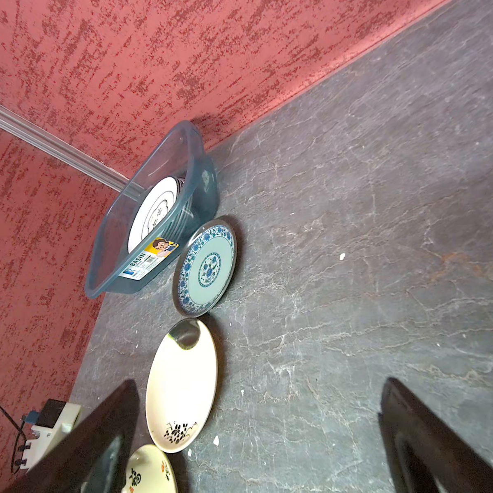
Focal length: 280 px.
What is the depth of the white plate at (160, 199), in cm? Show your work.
Physical size ≈ 17.1 cm
Edges: (127, 243), (176, 178)
Size in pixels = √((176 − 127)² + (243 − 178)²) = 81 px
Depth = focal length × physical size / size in pixels = 280 × 17.1 / 81 = 59.1 cm
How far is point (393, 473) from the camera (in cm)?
8.3
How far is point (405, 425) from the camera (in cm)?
7.3
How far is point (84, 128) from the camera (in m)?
0.668
